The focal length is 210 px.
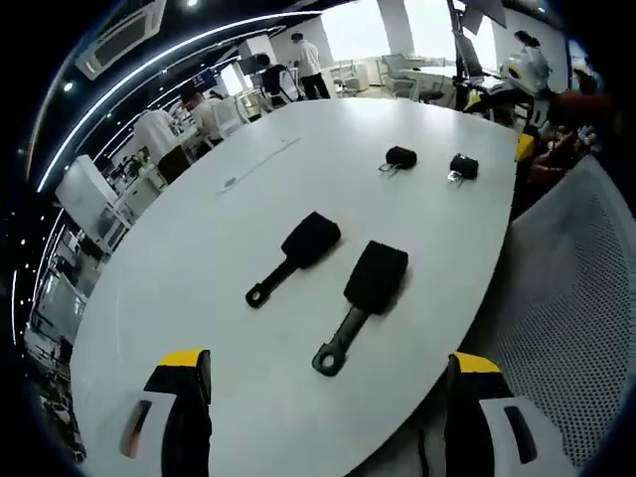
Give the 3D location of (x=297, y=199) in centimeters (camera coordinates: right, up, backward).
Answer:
(-5.1, 9.0, -34.6)

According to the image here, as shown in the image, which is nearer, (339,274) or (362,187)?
(339,274)

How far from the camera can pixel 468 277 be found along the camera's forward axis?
200 millimetres

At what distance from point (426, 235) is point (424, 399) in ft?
0.629

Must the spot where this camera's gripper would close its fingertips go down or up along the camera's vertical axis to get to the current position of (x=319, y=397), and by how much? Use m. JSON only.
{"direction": "down", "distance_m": 0.082}

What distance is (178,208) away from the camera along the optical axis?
479 mm

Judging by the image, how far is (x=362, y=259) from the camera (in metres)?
0.214

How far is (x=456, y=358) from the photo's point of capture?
0.083 metres

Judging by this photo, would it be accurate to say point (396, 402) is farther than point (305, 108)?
No

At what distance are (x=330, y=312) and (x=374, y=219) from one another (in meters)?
0.140

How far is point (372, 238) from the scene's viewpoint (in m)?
0.263

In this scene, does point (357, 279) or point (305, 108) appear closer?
point (357, 279)

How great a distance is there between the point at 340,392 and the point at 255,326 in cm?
12.3

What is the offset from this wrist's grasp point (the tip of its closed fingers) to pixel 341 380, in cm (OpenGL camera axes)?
(0.9, -6.3, -6.0)

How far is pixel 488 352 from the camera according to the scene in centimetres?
15.2

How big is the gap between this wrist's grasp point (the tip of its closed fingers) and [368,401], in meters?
0.096

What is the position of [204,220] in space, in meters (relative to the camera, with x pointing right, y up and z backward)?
(-0.265, 0.070, -0.394)

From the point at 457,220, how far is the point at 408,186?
0.096m

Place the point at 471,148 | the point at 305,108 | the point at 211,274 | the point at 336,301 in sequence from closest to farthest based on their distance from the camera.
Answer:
the point at 336,301
the point at 211,274
the point at 471,148
the point at 305,108

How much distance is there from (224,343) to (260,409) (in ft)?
0.316

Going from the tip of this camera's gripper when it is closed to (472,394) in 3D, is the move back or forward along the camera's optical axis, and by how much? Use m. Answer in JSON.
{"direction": "back", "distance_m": 0.062}

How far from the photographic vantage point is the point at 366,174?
1.128 feet

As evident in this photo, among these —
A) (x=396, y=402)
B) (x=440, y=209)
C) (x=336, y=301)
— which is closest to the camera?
(x=396, y=402)

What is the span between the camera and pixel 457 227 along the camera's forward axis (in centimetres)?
24.1

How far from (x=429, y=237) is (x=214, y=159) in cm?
73.2

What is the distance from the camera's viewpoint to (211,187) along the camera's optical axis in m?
0.482

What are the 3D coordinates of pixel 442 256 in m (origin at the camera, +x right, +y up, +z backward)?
(0.136, -0.005, -0.223)
